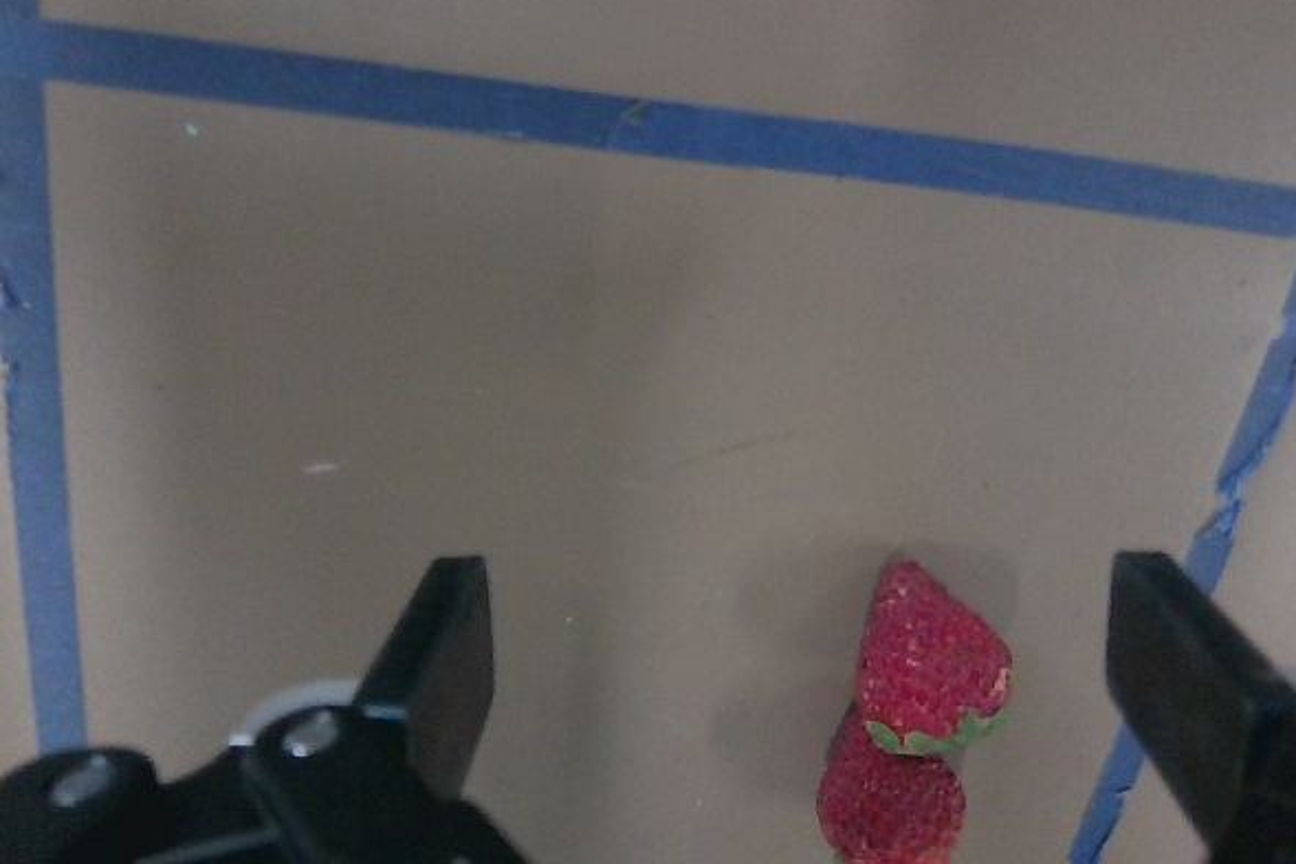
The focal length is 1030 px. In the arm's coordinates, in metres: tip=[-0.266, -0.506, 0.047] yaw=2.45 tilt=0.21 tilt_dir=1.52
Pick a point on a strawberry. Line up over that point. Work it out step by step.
Strawberry: pixel (936, 667)
Where the gripper would land: (753, 437)
Error right in the image ≈ 0.032 m
Error up in the image ≈ -0.041 m
Image right, in the arm's axes = (cos(yaw), sin(yaw)) = (cos(2.45), sin(2.45)) = (-0.770, 0.638)
Image up, in the arm's axes = (-sin(yaw), cos(yaw)) = (-0.638, -0.770)
Move = error right × image right + error up × image up = 0.032 × (-0.770, 0.638) + (-0.041) × (-0.638, -0.770) = (0.002, 0.052) m
Goal = tip + move = (-0.266, -0.506) + (0.002, 0.052) = (-0.264, -0.454) m
Distance to move = √(0.002² + 0.052²) = 0.052 m
Lined up to begin with (within 0.02 m)? 0.052 ≥ 0.02, so no
